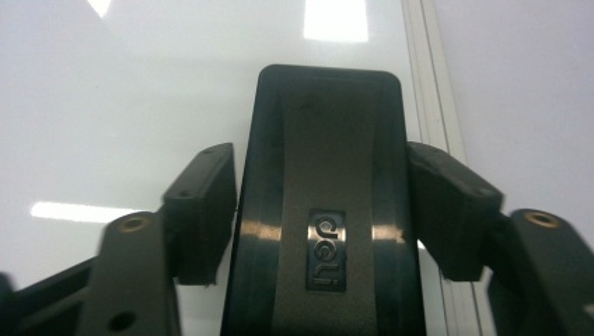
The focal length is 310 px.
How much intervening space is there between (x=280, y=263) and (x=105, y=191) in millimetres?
91

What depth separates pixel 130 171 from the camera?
5.03 inches

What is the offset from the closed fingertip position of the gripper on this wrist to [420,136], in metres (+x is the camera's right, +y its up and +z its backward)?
(0.046, 0.020, -0.022)

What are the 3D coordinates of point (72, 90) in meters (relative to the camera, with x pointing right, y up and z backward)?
(-0.106, 0.037, -0.143)

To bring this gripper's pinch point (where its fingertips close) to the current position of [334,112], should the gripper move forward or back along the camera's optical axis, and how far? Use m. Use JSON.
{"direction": "back", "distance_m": 0.023}

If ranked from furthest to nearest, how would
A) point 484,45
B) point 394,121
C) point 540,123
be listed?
point 484,45 → point 540,123 → point 394,121

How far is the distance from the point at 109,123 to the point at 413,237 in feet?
0.44

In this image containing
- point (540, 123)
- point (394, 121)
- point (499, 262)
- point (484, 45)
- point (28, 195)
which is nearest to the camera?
point (499, 262)

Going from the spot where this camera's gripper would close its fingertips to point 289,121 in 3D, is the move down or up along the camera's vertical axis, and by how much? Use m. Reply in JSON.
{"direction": "up", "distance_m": 0.020}

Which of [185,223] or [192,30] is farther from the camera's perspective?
[192,30]

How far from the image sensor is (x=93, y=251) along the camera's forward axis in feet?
0.37

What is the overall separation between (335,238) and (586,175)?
5.67 inches

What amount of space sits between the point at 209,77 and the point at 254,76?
22 millimetres

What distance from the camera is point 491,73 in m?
0.17

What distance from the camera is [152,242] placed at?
2.31 inches

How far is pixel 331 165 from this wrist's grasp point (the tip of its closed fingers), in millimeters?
31

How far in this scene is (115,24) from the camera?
0.16 metres

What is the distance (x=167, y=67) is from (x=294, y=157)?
0.10 meters

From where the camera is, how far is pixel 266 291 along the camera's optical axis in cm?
6.9

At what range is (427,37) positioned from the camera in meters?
0.16

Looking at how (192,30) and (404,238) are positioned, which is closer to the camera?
(404,238)

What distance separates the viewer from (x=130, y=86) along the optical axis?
0.479ft

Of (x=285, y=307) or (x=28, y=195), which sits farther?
(x=28, y=195)

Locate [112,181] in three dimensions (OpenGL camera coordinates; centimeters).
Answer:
(-7.6, -0.6, -12.5)

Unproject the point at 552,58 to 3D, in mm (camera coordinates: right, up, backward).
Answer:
(147, 63, -174)

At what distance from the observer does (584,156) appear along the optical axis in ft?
0.48
